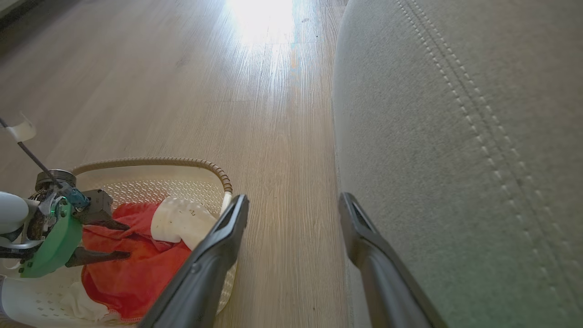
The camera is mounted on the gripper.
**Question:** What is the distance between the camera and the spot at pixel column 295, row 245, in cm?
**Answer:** around 40.0 cm

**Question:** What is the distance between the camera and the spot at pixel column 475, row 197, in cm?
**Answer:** around 10.0 cm

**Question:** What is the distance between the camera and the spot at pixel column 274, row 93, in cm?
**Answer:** around 63.4 cm

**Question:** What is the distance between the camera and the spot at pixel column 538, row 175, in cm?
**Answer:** around 8.3 cm

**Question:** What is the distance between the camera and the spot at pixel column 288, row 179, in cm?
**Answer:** around 47.5 cm

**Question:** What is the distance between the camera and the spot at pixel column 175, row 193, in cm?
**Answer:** around 36.3 cm

